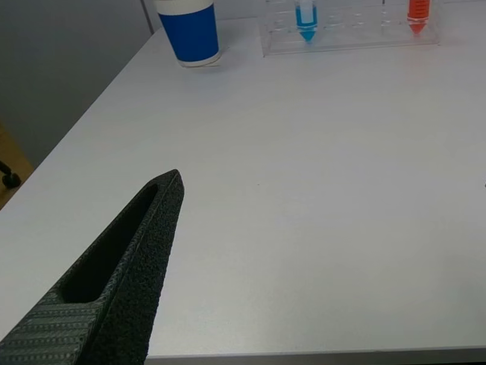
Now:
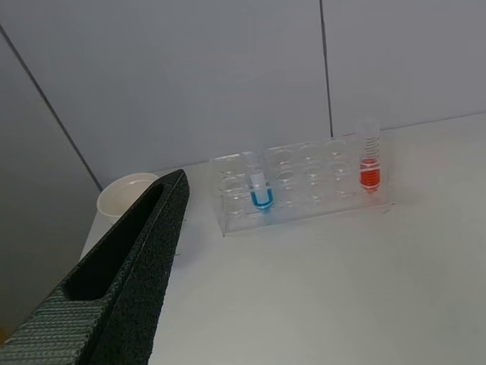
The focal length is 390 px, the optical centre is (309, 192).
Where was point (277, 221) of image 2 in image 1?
[319, 47]
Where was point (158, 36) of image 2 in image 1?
out of view
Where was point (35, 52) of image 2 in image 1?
out of view
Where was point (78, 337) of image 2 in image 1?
on the gripper
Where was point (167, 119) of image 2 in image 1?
out of view
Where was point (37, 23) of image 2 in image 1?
out of view
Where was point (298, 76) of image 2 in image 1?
out of view
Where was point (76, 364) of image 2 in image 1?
on the gripper
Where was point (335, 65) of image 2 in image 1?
out of view
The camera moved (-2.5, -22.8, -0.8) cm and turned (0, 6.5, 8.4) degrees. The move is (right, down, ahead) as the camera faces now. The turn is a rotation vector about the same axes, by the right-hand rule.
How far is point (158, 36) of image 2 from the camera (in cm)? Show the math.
Match in image 1: out of view, so can't triangulate
Depth by eye ≈ 52.0 cm
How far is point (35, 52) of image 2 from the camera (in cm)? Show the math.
Match in image 1: out of view, so can't triangulate
Depth by eye ≈ 51.2 cm
